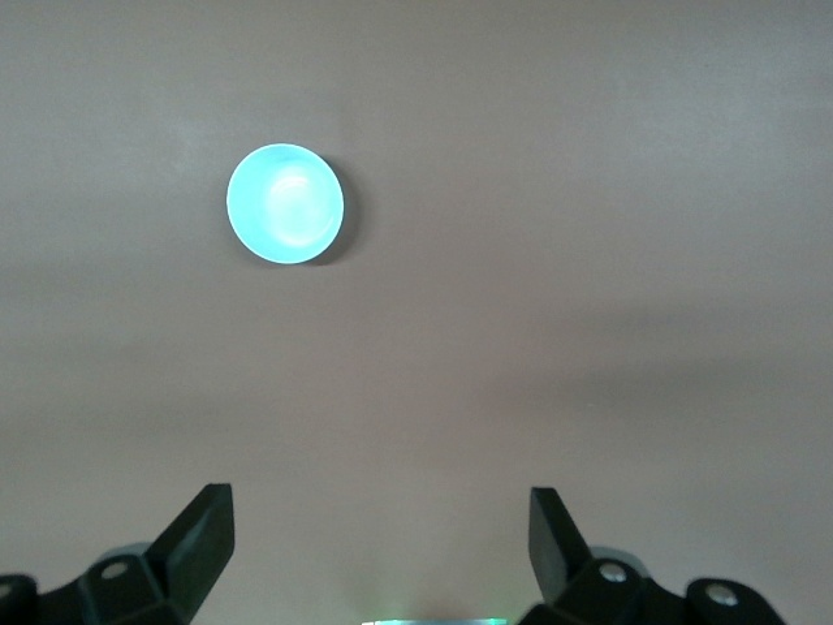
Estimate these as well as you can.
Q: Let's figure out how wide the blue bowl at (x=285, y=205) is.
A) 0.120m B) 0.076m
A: A
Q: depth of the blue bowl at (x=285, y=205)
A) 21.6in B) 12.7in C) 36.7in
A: A
